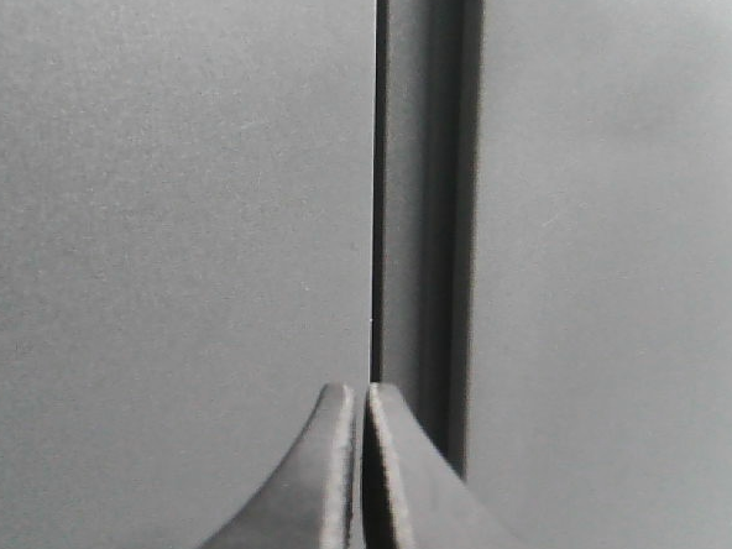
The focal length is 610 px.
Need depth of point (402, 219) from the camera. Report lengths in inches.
~11.0 inches

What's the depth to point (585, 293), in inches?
~13.4 inches

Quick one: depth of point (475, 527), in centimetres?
~7.1 centimetres

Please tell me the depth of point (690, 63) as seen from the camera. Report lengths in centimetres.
~35.2 centimetres

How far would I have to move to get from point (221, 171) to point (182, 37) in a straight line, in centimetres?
~4.6 centimetres

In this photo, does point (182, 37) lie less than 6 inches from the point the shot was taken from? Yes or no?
No

